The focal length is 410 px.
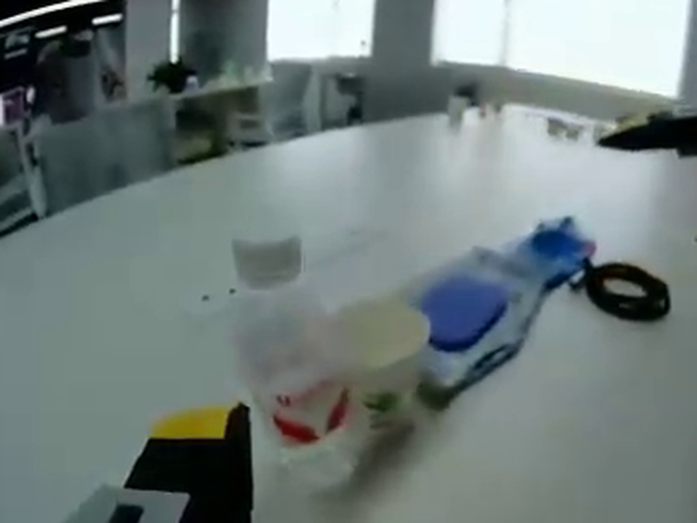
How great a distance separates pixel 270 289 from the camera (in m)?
0.180

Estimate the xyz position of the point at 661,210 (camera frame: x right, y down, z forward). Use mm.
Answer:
(598, -94, 610)

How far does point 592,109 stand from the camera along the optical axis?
6.436 ft

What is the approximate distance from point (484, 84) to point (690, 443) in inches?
105.61

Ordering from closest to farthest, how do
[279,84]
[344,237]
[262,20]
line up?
[344,237]
[279,84]
[262,20]

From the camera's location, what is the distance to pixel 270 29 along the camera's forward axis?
12.952 feet

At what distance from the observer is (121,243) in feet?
1.932

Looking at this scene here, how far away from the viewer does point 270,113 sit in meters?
2.871

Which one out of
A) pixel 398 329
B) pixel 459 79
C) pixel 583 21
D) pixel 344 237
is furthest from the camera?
pixel 459 79

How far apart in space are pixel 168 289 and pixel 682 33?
2.507 metres

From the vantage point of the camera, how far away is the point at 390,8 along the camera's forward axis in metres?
2.759

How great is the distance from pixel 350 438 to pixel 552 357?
0.207m

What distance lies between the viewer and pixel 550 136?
1.140m

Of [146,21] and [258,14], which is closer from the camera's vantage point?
[258,14]

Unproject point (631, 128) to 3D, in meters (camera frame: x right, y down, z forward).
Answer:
(0.217, -0.106, 0.249)

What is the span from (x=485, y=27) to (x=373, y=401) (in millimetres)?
2742

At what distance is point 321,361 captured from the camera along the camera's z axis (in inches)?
7.70

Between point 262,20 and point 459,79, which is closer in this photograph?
point 459,79

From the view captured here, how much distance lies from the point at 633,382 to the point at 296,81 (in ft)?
10.203

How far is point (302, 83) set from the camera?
2.941 m

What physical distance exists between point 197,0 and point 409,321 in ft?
20.888

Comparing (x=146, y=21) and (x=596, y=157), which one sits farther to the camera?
(x=146, y=21)

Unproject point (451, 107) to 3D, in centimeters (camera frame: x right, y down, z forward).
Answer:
(35.0, -55.0, 134.2)
